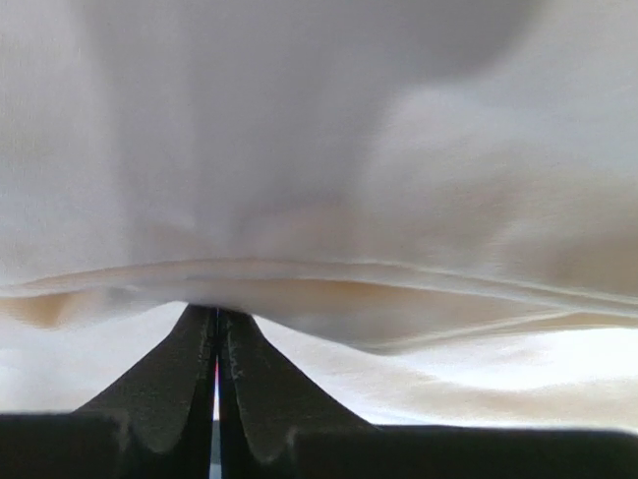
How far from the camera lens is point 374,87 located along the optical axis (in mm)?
88

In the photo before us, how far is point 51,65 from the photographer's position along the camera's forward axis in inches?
3.28

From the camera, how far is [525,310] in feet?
0.441

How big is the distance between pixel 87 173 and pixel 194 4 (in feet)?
0.134

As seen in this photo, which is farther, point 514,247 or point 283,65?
point 514,247

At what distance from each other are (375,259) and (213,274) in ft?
0.101

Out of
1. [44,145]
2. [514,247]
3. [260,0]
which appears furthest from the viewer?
[514,247]

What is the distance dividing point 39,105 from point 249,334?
5.2cm

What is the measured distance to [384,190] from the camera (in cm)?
10.6

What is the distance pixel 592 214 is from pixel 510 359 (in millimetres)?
57

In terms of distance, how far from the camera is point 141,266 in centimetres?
12.6

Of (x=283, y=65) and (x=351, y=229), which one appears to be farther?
(x=351, y=229)

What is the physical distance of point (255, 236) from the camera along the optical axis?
117mm

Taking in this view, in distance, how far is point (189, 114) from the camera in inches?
3.61

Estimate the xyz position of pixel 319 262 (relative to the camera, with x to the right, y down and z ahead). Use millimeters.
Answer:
(0, 4, 121)

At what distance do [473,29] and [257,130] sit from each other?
3.3 centimetres

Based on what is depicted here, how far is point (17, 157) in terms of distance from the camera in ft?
0.326

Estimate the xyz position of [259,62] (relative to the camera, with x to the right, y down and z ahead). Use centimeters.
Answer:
(-0.8, -2.4, 8.4)

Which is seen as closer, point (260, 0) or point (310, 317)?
point (260, 0)

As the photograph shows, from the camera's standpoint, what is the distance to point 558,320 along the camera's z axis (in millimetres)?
139

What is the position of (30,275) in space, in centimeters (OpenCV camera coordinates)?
(-6.3, 0.8, 13.2)

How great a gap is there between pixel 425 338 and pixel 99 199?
0.075 metres

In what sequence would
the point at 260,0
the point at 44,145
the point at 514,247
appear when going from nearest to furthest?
the point at 260,0
the point at 44,145
the point at 514,247
